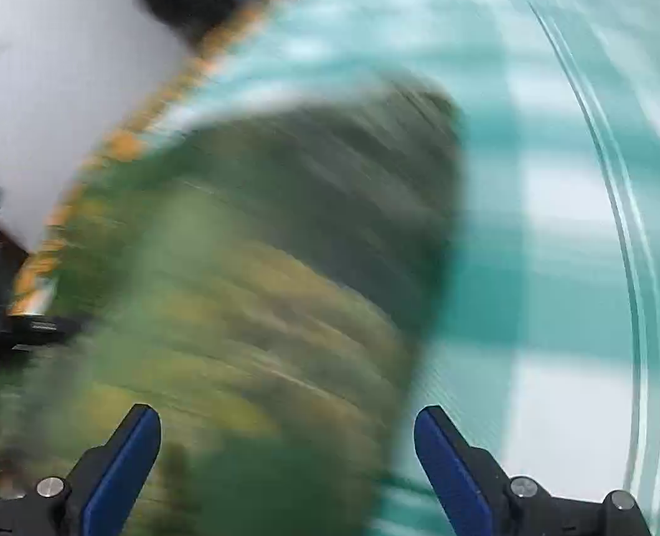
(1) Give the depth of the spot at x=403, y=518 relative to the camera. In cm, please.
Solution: 12.9 centimetres
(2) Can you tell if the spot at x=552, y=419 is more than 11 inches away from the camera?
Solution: No
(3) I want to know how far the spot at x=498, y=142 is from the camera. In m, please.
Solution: 0.269 metres
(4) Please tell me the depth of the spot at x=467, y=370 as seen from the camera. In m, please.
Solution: 0.169 metres
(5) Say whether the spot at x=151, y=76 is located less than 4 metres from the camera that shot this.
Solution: Yes
